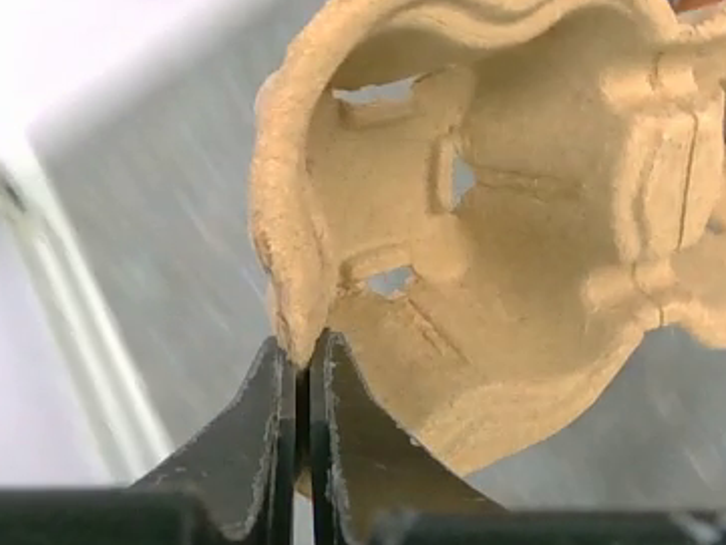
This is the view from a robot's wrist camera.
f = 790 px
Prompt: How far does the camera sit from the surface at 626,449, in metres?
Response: 0.503 metres

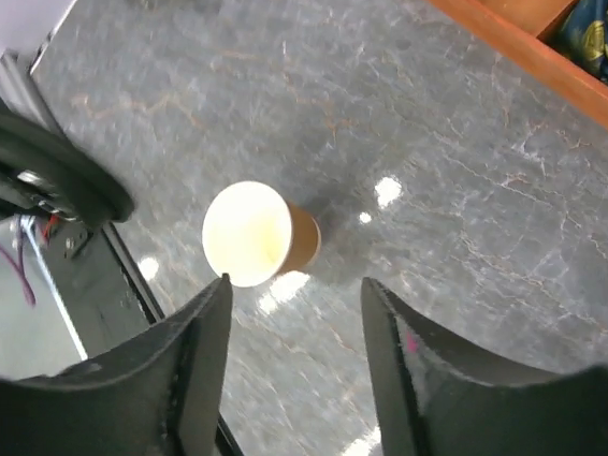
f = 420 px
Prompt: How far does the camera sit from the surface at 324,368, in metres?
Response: 0.411 metres

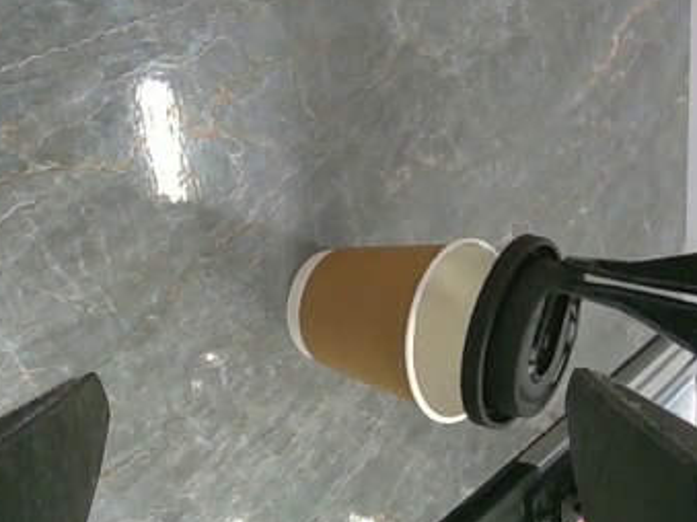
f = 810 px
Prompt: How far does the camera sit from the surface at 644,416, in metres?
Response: 0.115 metres

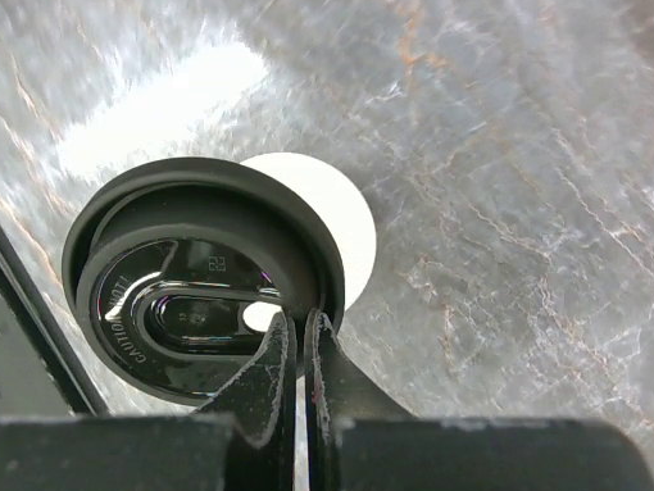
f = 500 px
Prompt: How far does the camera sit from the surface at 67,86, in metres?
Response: 0.322 metres

